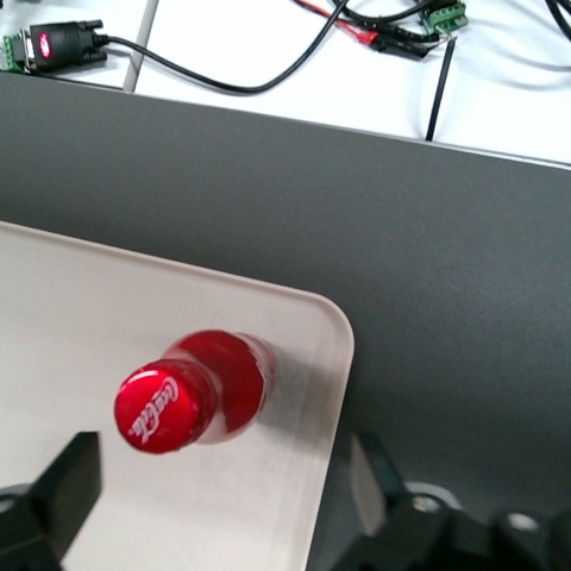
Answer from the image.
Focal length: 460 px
Question: What direction, left or right, puts the gripper in line with the tray at pixel (8, 321)?
Answer: left

Question: How far is the coke bottle at pixel (188, 399) from the end effector fingertips?
Answer: 2.6 cm

Question: What vertical jog, in the gripper's own frame, puts the fingertips in line with the tray at pixel (8, 321)?
Answer: up by 0.3 cm

Question: how much further forward from the fingertips to the tray at pixel (8, 321)
Answer: 18.5 cm

